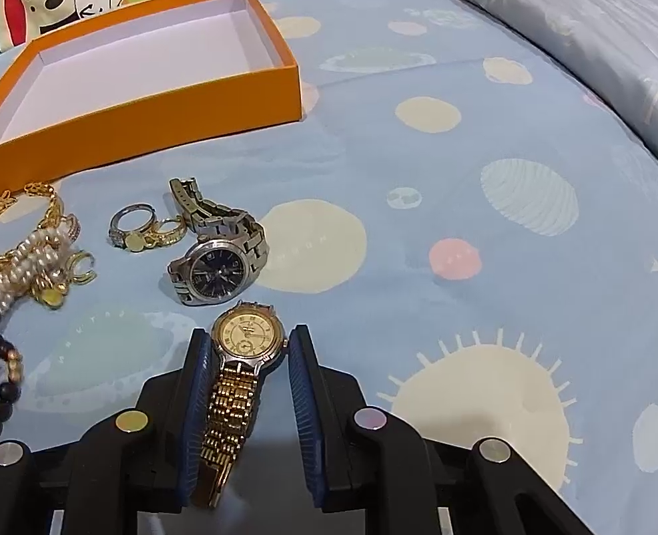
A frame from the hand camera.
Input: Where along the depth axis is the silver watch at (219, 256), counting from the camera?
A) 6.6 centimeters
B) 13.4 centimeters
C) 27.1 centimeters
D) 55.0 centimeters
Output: B
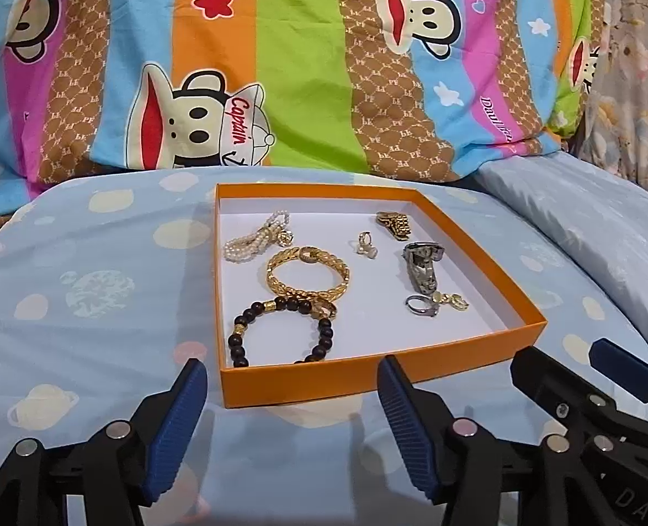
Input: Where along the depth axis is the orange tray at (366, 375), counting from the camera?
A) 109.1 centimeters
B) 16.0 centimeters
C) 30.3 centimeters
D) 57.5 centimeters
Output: B
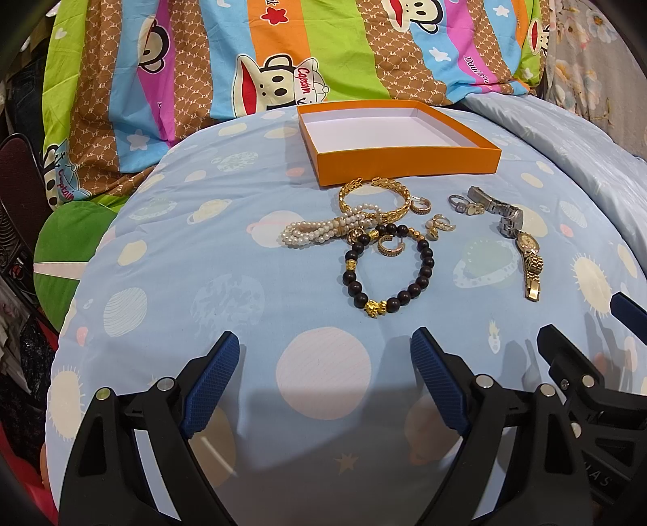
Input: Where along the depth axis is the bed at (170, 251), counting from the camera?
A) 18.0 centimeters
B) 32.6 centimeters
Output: A
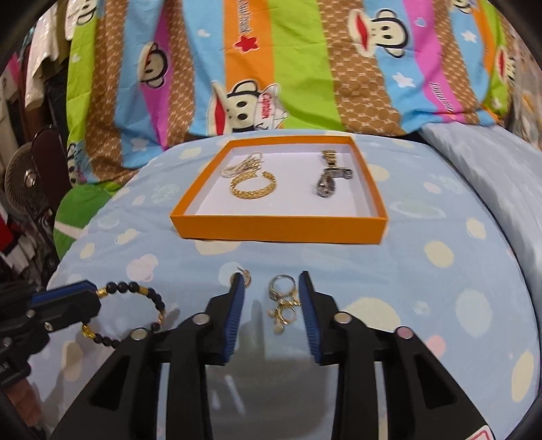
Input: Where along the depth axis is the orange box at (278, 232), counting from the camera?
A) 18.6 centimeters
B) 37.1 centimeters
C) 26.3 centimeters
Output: A
